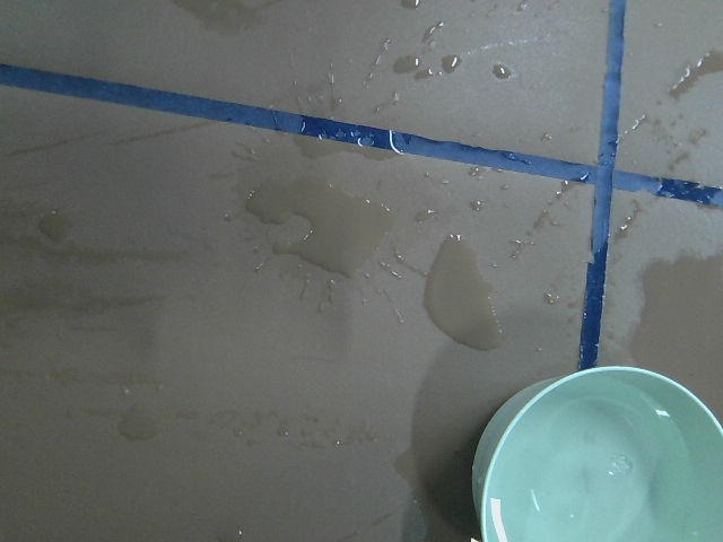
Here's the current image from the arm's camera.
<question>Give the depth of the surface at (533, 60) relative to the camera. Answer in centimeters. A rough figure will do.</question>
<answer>Approximately 28 cm.</answer>
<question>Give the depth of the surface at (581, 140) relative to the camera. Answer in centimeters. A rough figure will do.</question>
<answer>Approximately 28 cm.</answer>
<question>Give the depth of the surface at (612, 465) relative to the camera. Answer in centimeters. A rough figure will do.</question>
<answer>Approximately 26 cm.</answer>
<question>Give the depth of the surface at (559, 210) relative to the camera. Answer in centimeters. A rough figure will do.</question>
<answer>Approximately 27 cm.</answer>
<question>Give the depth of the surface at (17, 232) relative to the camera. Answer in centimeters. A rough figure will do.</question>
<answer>Approximately 24 cm.</answer>
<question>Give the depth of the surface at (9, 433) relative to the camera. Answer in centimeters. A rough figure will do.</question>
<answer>Approximately 23 cm.</answer>
